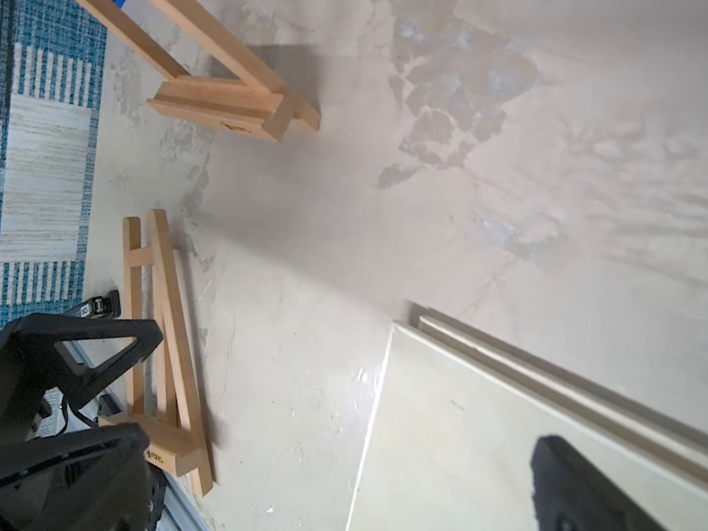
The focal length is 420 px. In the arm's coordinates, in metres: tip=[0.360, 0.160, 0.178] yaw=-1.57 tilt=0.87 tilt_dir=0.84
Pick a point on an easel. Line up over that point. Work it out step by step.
Easel: at (180, 454)
Going straight down, the gripper lands at: (549, 353)
Error right in the image ~ -0.316 m
Error up in the image ~ -0.127 m
Image right, in the arm's axes = (cos(yaw), sin(yaw)) = (cos(-1.57), sin(-1.57)) = (0.001, -1.000)
Image up, in the arm's axes = (-sin(yaw), cos(yaw)) = (1.000, 0.001)
Move = error right * image right + error up * image up = -0.316 * (0.001, -1.000) + (-0.127) * (1.000, 0.001) = (-0.127, 0.316) m
Target = tip + move = (0.360, 0.160) + (-0.127, 0.316) = (0.233, 0.476) m
Length of the move = sqrt((-0.127)**2 + 0.316**2) = 0.341 m
Already lined up (within 0.02 m)? 0.341 >= 0.02, so no
